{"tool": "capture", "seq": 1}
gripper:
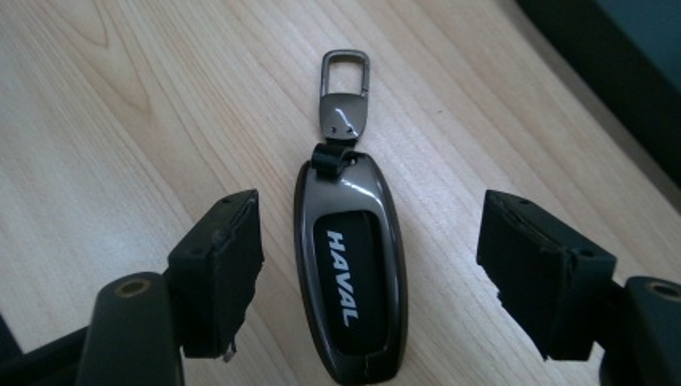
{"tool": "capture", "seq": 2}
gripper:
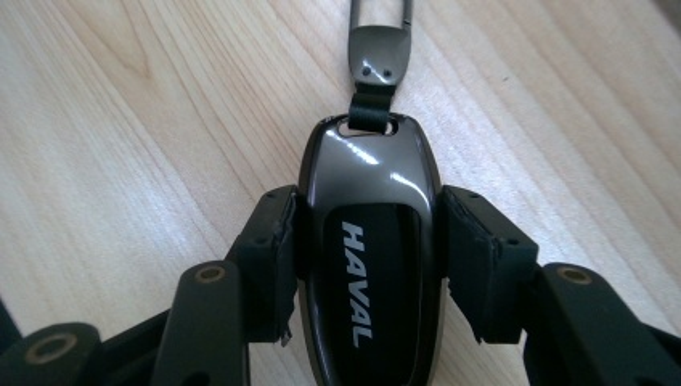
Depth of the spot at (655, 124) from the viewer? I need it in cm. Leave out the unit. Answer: 11.5
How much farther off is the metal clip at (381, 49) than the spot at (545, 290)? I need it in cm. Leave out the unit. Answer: 3.5
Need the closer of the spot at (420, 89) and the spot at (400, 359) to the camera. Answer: spot at (400, 359)
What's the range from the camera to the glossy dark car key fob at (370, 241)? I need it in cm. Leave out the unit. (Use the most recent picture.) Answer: 8.8
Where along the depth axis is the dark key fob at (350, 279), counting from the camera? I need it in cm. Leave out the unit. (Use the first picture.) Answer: 12.9
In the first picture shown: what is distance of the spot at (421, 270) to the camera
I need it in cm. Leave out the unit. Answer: 14.7
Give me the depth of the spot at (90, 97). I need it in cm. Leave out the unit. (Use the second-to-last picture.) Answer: 15.9
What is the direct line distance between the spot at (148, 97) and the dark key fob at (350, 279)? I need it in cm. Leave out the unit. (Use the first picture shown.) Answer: 12.2
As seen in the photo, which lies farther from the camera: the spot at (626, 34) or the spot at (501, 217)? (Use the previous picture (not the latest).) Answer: spot at (626, 34)
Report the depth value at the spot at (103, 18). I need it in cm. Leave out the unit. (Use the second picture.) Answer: 13.5
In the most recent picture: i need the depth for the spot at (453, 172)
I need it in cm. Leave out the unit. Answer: 12.1
